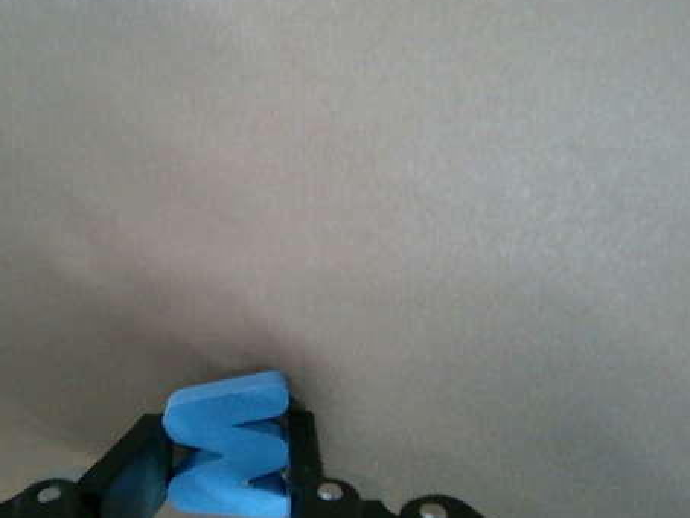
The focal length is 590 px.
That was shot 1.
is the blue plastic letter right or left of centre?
Left.

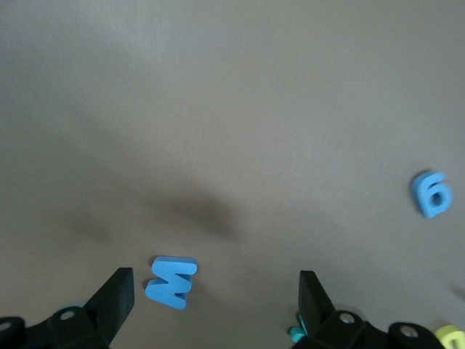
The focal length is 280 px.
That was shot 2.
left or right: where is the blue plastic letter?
Right.

